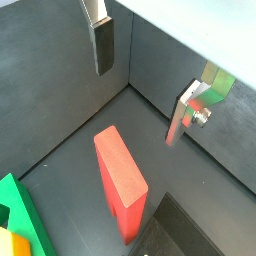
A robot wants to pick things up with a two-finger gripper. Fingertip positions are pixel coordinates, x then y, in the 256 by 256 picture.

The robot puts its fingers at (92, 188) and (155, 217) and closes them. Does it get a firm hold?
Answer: Yes

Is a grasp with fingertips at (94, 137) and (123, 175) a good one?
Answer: No

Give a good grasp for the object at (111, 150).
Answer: [[100, 194], [137, 165]]

